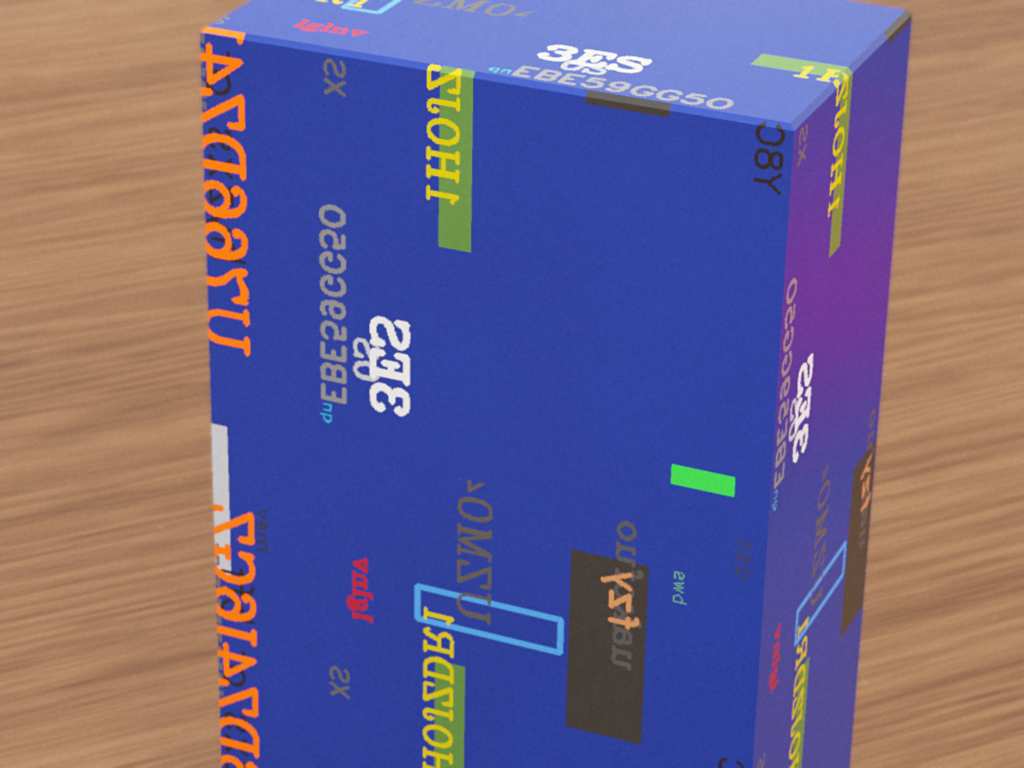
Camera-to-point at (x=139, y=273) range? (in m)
0.756 m
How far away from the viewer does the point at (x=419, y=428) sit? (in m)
0.440 m
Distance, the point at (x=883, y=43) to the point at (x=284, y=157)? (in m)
0.092 m
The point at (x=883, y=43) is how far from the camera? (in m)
0.430 m
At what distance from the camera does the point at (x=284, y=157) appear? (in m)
0.431 m
